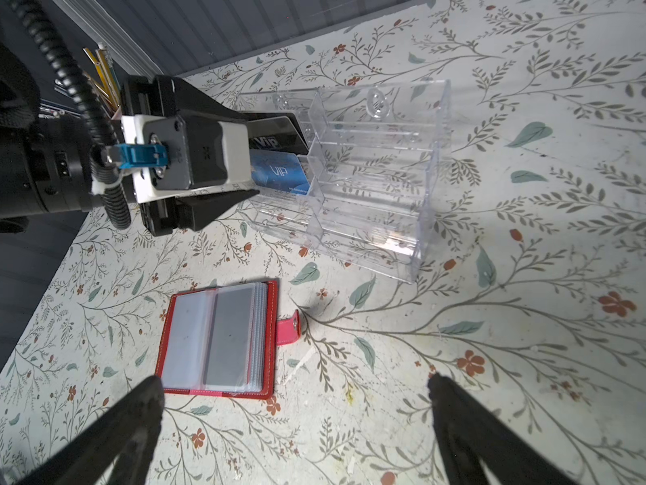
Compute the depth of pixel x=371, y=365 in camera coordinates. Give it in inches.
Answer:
about 8.8 inches
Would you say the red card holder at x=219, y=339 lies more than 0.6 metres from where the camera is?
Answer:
no
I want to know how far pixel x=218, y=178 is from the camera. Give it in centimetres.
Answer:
about 12.6 centimetres
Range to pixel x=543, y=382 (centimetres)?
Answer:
about 18.4 centimetres
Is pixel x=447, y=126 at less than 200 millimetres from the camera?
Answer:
no
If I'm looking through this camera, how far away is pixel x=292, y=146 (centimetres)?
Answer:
about 23.6 centimetres
